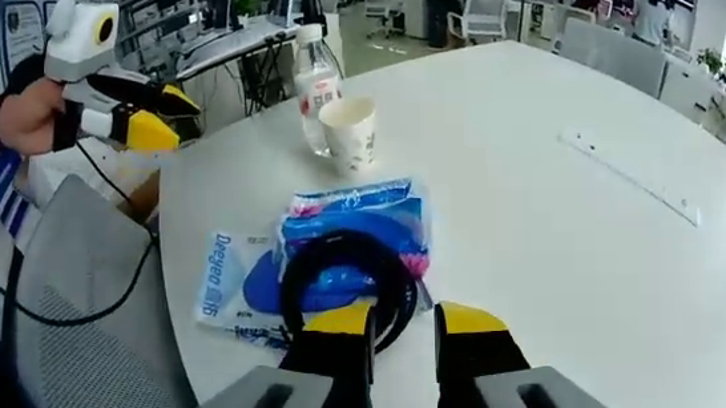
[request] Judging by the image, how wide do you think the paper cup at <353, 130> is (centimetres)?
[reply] For the paper cup at <353, 130>, the width is 5.5 cm.
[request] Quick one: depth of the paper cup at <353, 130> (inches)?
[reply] Relative to the camera, the paper cup at <353, 130> sits at a depth of 11.5 in.
